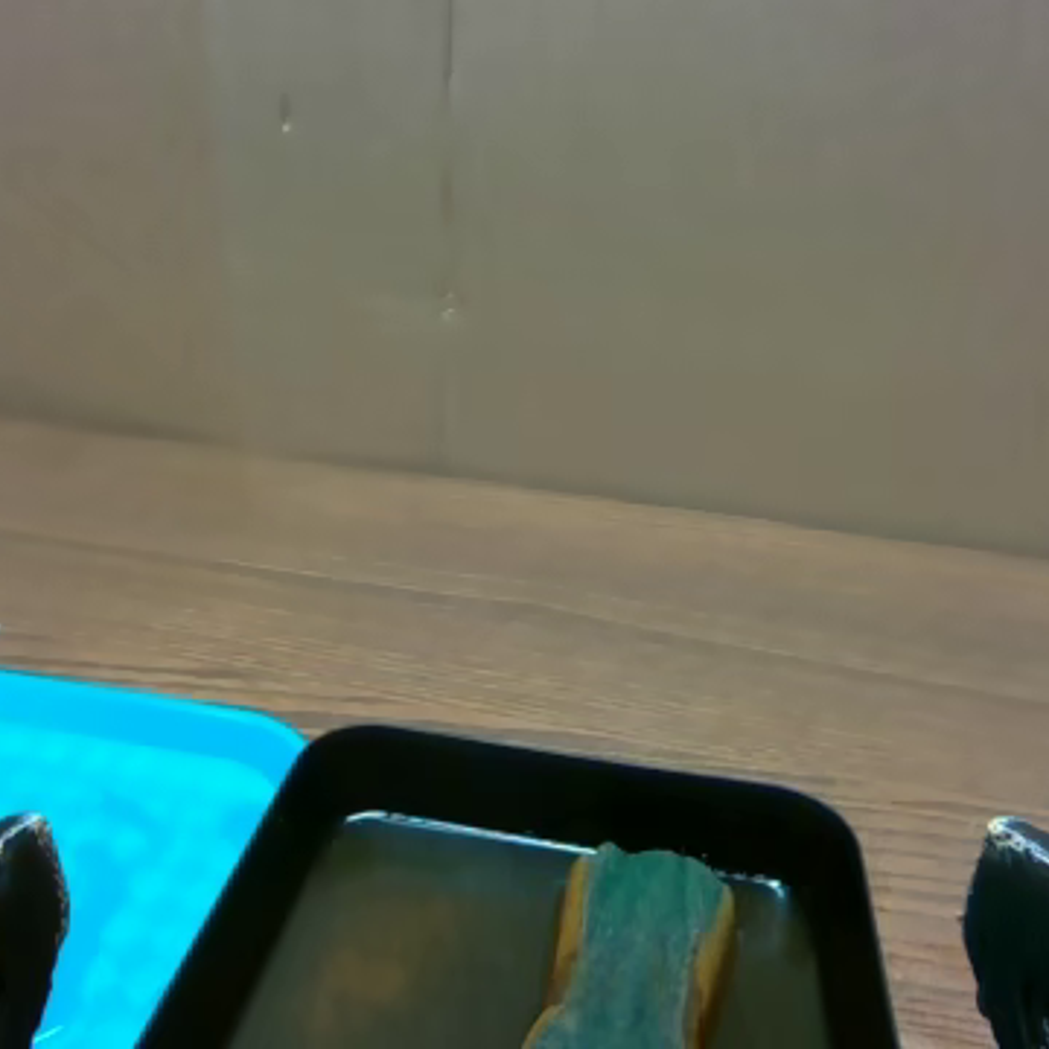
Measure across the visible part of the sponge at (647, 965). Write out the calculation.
True span ≈ 4.0 cm
Edge pixels: (572, 940), (707, 986)
Apparent span = √((707 − 572)² + (986 − 940)²) = 143 px
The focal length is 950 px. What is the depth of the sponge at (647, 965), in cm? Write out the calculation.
Distance = focal length × true span / apparent span = 950 × 4.0 / 143 = 26.6 cm
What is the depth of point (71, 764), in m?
0.367
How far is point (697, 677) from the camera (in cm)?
45.3
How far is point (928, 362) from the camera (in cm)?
56.3
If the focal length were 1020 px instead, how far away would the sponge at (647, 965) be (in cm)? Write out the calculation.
Distance = focal length × true span / apparent span = 1020 × 4.0 / 143 = 28.5 cm
